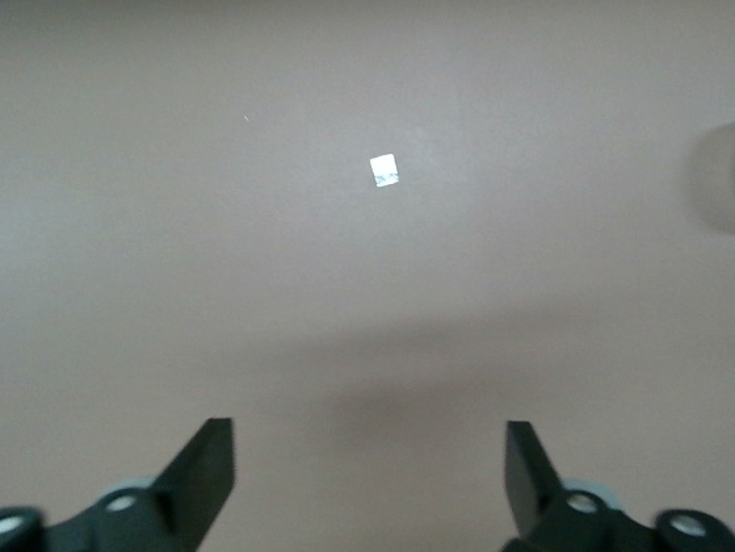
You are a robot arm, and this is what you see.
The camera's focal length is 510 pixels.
The z-distance from the camera to the small pale scrap seen at (x=386, y=171) is 550 mm.
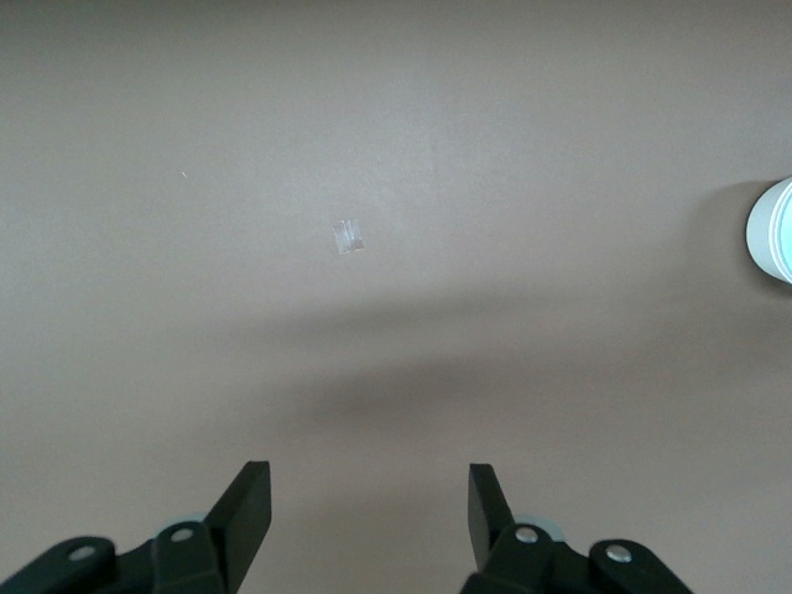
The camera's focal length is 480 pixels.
The z-distance from the camera to the small pale scrap seen at (x=348, y=229) is 452 mm.
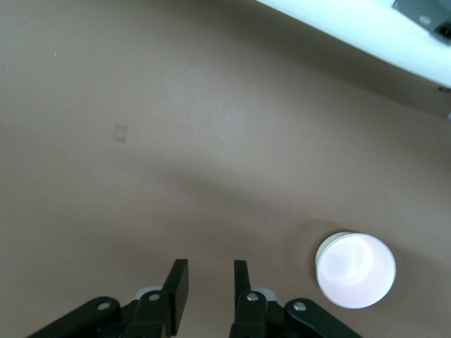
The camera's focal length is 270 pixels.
The z-distance from the camera to the small pale scrap seen at (x=121, y=129) is 450 mm.
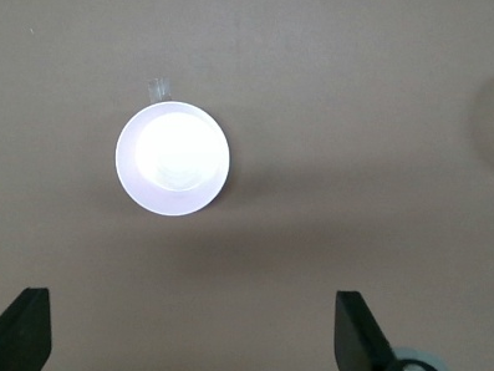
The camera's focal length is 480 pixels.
The z-distance from the camera to the white bowl seen at (x=173, y=152) is 544 mm.
